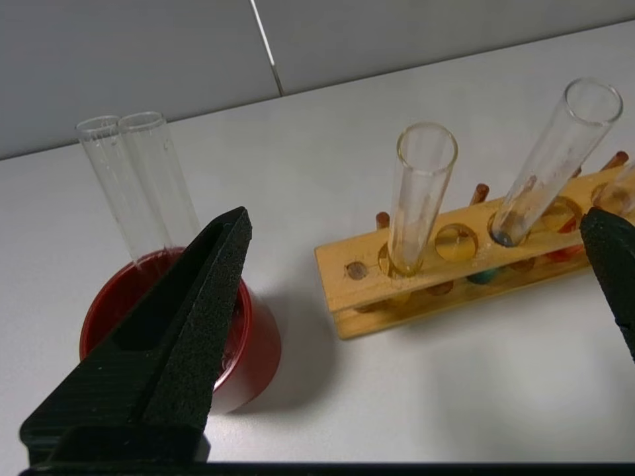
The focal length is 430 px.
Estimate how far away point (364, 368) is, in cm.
28.0
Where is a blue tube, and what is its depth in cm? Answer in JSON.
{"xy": [547, 165], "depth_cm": 15.2}
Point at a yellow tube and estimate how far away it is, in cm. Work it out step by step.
Pixel: (423, 192)
Opposite edges: (393, 196), (442, 201)
Size in the image = sqrt((442 - 393)^2 + (201 - 196)^2) = 49 px
True size ≈ 1.8 cm
Depth = focal length * true size / size in the image = 430 * 1.8 / 49 = 15.8 cm
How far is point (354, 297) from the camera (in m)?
0.210
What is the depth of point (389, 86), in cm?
37.5
